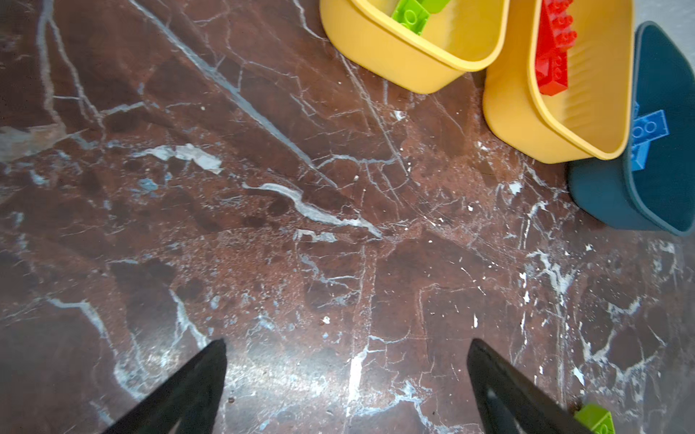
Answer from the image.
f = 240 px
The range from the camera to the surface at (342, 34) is 20.2 centimeters.
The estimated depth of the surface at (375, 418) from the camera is 21.5 centimeters.
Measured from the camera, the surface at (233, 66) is 19.7 centimeters away.
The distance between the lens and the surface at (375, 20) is 17.0 centimeters.
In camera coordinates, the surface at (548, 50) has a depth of 26.6 centimeters.
